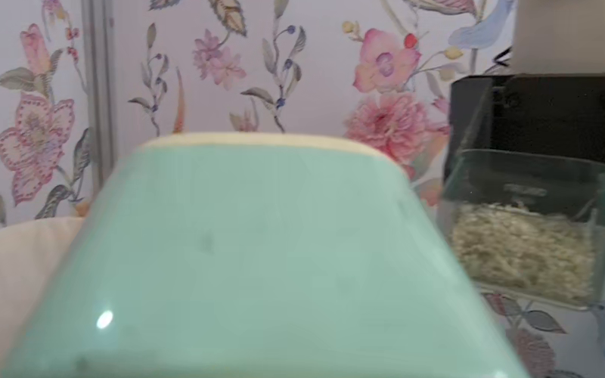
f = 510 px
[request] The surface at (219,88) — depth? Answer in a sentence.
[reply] The surface at (219,88) lies at roughly 814 mm from the camera.
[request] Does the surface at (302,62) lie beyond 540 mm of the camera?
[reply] Yep
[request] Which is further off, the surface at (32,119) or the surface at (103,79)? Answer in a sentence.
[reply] Between the surface at (103,79) and the surface at (32,119), the one that lies farther from the camera is the surface at (103,79).
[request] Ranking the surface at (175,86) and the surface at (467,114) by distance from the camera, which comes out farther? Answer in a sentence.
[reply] Comparing the surface at (467,114) and the surface at (175,86), the more distant object is the surface at (175,86).
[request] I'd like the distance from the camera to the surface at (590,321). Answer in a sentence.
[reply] The surface at (590,321) appears at a camera distance of 791 mm.
